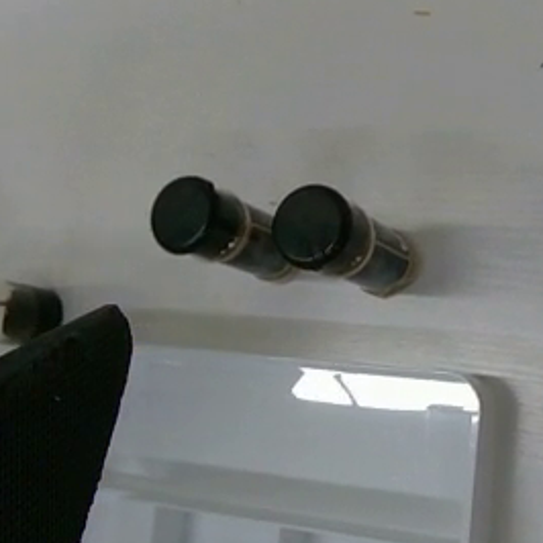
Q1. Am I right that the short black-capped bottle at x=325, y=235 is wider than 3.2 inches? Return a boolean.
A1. false

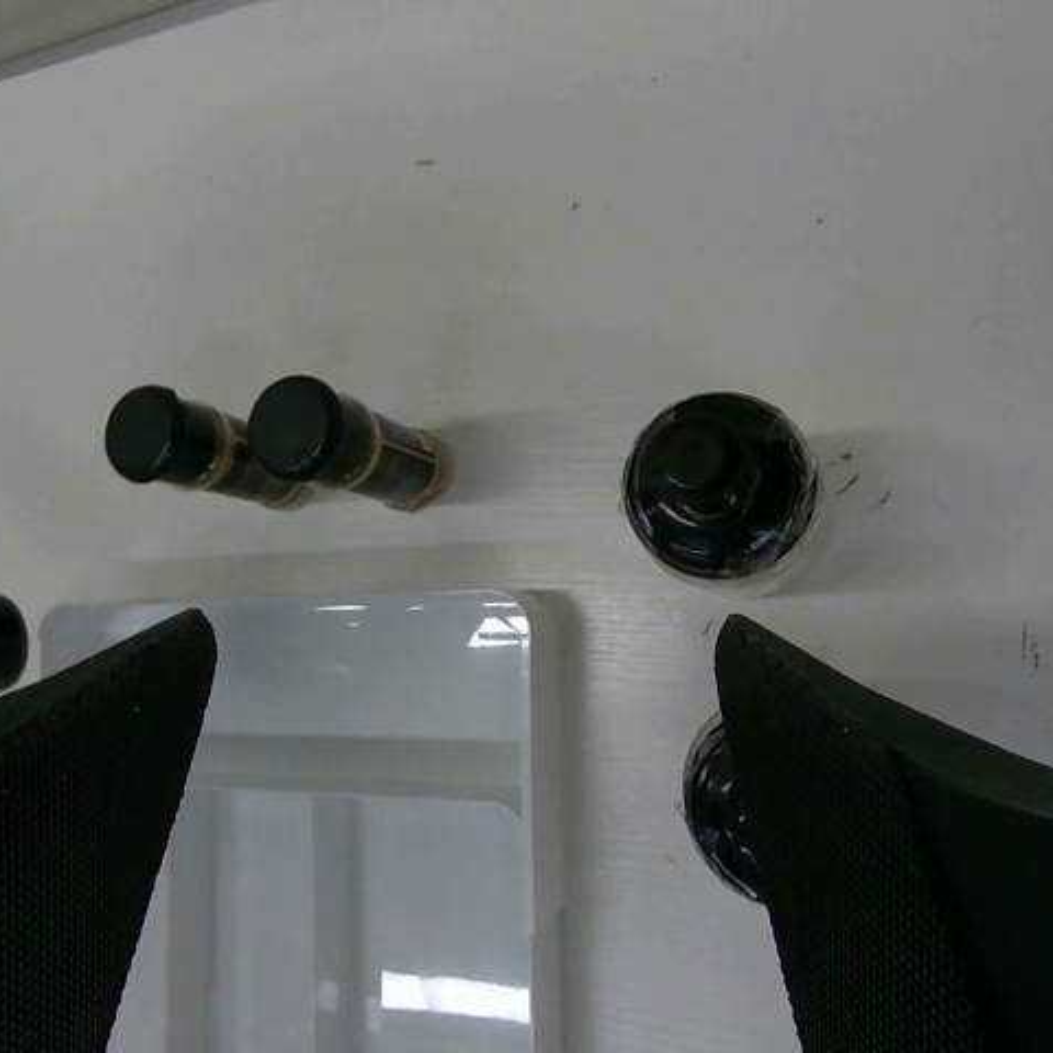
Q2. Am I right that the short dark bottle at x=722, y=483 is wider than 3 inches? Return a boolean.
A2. false

